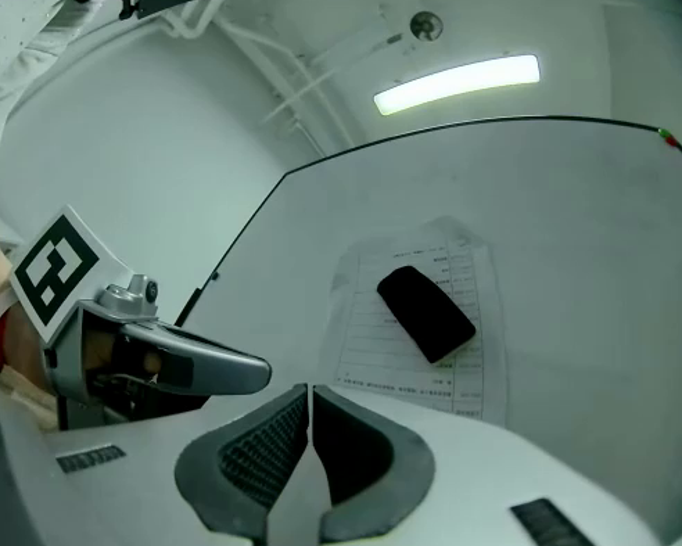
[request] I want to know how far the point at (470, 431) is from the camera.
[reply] approximately 15 centimetres
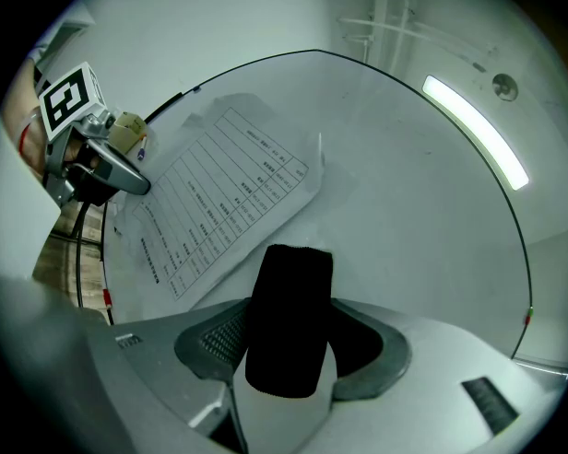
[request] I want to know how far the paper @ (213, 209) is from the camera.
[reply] approximately 14 centimetres
